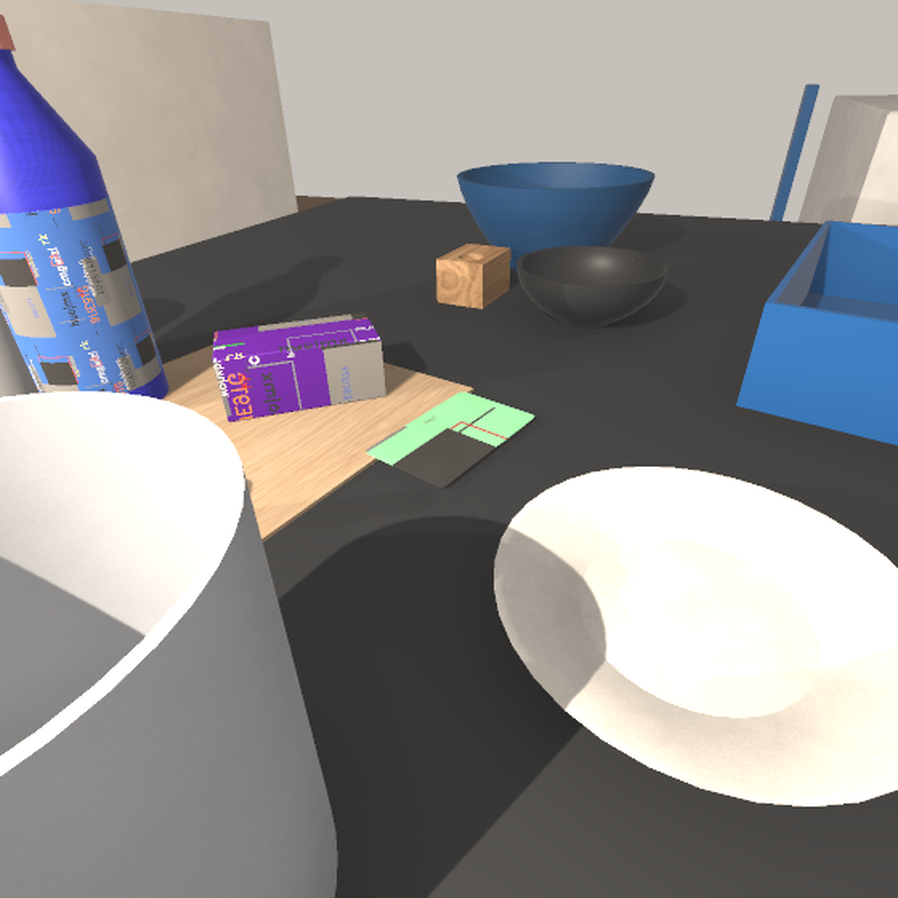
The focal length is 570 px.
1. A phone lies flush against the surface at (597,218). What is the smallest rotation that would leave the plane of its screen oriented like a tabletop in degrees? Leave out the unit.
63
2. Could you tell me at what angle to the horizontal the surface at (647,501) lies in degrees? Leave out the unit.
25
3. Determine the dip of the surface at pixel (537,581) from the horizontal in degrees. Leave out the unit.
25
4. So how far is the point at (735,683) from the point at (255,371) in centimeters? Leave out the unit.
27.0
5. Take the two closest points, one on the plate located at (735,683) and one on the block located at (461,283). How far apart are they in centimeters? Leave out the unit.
27.2
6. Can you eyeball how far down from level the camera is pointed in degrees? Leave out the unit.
33
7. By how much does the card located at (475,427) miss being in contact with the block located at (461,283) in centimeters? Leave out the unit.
16.1
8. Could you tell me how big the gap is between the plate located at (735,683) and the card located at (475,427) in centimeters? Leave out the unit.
5.1
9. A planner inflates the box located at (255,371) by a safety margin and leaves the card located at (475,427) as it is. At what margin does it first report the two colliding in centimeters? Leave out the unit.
3.4
